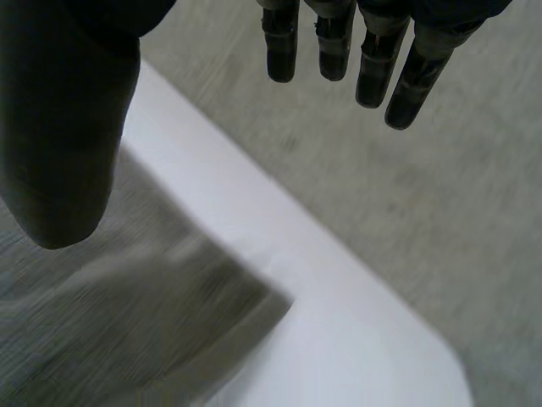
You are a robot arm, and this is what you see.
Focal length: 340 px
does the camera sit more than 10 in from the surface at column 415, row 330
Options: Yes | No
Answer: Yes
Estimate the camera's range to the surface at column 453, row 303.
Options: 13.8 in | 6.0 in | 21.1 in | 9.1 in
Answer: 21.1 in
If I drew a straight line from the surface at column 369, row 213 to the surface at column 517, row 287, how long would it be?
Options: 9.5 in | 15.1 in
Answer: 9.5 in
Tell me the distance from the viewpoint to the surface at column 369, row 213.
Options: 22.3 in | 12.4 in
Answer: 22.3 in
